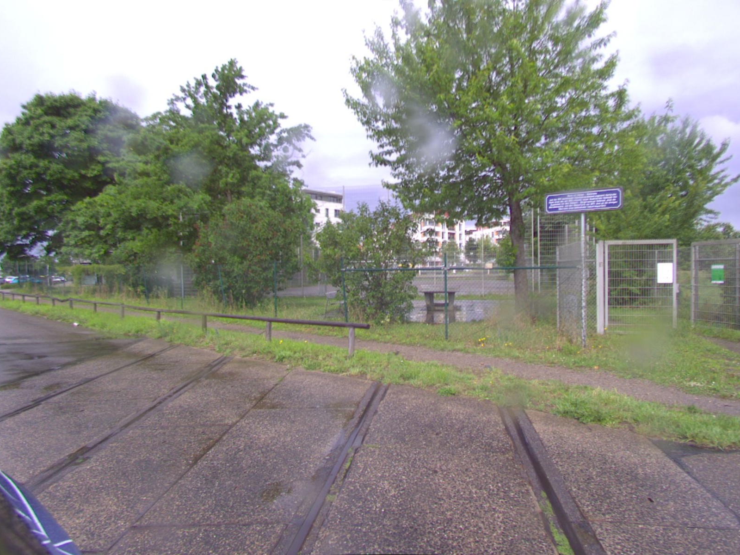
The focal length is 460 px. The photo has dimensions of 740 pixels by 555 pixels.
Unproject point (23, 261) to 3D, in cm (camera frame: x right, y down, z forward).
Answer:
(-2746, -126, 3787)

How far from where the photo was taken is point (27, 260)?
38.2 metres

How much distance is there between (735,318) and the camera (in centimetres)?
1029

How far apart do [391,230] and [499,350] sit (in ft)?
22.1

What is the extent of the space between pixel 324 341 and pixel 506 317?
15.1 ft

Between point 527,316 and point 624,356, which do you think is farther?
point 527,316

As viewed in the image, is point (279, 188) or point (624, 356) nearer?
point (624, 356)

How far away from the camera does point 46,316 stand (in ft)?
57.0

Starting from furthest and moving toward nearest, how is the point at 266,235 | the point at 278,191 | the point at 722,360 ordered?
the point at 278,191, the point at 266,235, the point at 722,360

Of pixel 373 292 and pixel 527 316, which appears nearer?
pixel 527 316

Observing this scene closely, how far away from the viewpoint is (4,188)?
3020 cm

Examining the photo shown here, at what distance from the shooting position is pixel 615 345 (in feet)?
30.1

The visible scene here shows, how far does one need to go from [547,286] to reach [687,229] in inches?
716

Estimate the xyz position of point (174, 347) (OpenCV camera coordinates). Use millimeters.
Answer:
(-4248, 1468, 10234)

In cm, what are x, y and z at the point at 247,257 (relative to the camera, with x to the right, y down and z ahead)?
(-446, -71, 1711)

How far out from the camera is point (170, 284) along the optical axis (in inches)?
1153

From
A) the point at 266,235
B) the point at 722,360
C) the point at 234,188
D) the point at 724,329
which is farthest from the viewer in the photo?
the point at 234,188

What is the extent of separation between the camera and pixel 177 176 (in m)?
21.8

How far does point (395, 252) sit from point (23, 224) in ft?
99.8

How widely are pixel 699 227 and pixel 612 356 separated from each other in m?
11.9

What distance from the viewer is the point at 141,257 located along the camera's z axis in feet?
76.3

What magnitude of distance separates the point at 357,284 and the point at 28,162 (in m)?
28.6

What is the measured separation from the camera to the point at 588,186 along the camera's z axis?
9181mm
